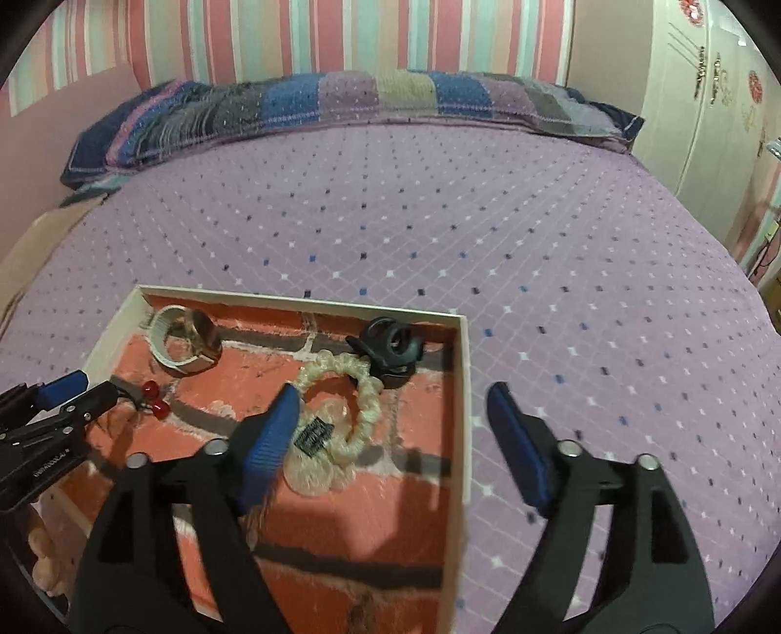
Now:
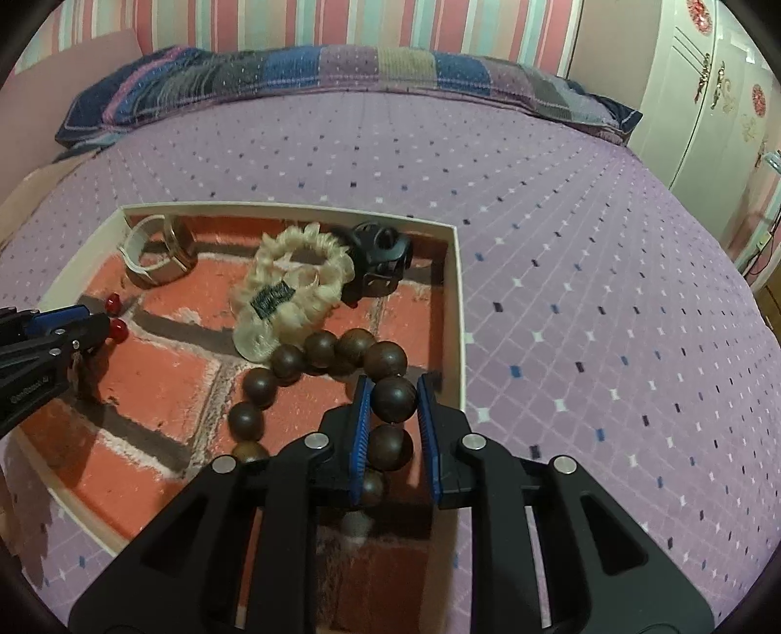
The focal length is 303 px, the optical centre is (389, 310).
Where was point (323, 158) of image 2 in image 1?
[331, 221]
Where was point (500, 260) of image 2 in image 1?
[507, 333]
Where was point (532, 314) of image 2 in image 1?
[537, 389]
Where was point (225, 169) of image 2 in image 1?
[235, 236]
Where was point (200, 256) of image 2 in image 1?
[224, 345]
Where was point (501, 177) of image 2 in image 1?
[508, 226]
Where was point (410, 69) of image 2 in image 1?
[410, 97]
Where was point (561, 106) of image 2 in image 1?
[563, 120]
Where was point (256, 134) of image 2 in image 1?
[262, 188]
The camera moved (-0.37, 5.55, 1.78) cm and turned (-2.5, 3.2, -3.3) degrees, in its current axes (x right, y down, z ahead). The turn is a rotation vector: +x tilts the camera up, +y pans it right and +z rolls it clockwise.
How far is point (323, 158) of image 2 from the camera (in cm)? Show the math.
In image 1: (331, 221)
Lens distortion: too large to triangulate
Depth: about 32.8 cm
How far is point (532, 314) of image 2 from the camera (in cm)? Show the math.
In image 1: (537, 389)
Lens distortion: too large to triangulate
Depth: about 20.2 cm
